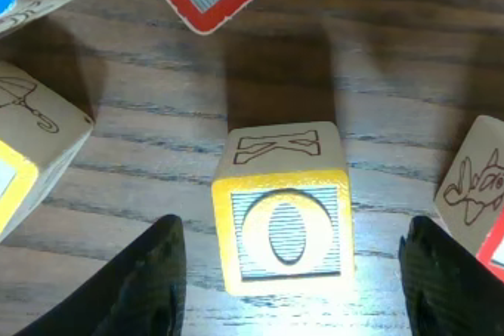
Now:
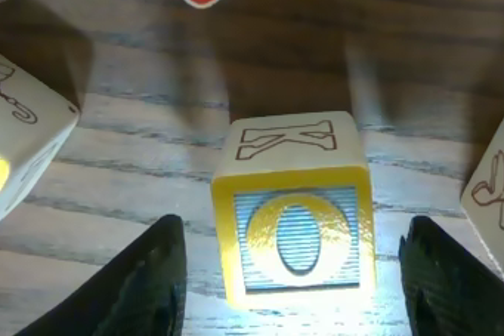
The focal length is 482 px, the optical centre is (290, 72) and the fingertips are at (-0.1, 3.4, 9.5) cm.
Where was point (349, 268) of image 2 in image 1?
[331, 259]
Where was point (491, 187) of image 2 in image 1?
[459, 188]
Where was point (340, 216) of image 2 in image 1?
[323, 213]
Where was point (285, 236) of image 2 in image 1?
[276, 231]
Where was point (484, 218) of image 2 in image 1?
[452, 215]
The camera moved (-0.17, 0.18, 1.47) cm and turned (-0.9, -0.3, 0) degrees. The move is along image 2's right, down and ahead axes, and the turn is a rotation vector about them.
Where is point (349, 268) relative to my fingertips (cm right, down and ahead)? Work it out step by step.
Same point in image 1: (331, 259)
Lens distortion: small
Without the rotation = (331, 259) rotated by (0.9, 0.3, 0) degrees = (333, 250)
Parallax in y = 250 − 268 = -18 px
Pixels from centre = 250 − 72 = 178 px
Depth = (focal length × move down − pixels from centre × move ahead) / parallax = (482 × 0.18 − 178 × 1.47) / (-18) = (86.76 − 261.66) / (-18) = -174.9 / (-18) = 9.7 cm
Right of the camera = (x − centre x) × depth / focal length = (349 − 290) × 9.7 / 482 = 1.2 cm
Down from the camera = (y − centre y) × depth / focal length = (268 − 72) × 9.7 / 482 = 3.9 cm
Offset = (right, down, depth) − fingertips = (1.2, 3.9, 9.7) − (-0.1, 3.4, 9.5) = (1.3, 0.5, 0.2) cm
If I closed now, would that point be between the fingertips? yes
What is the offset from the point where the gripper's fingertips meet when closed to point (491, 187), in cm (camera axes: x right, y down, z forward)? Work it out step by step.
Same point in image 1: (459, 188)
Lens distortion: small
Without the rotation = (459, 188) rotated by (0.9, 0.3, 0) degrees = (461, 180)
Parallax in x = 461 − 491 = -30 px
Pixels from centre = 461 − 290 = 171 px
Depth = (focal length × move right − pixels from centre × move ahead) / parallax = (482 × (-0.17) − 171 × 1.47) / (-30) = (-81.94 − 251.37) / (-30) = -333.31 / (-30) = 11.1 cm
Right of the camera = (x − centre x) × depth / focal length = (491 − 290) × 11.1 / 482 = 4.6 cm
Down from the camera = (y − centre y) × depth / focal length = (187 − 72) × 11.1 / 482 = 2.6 cm
Offset = (right, down, depth) − fingertips = (4.6, 2.6, 11.1) − (-0.1, 3.4, 9.5) = (4.7, -0.8, 1.6) cm
If I closed now, would that point be between the fingertips? no
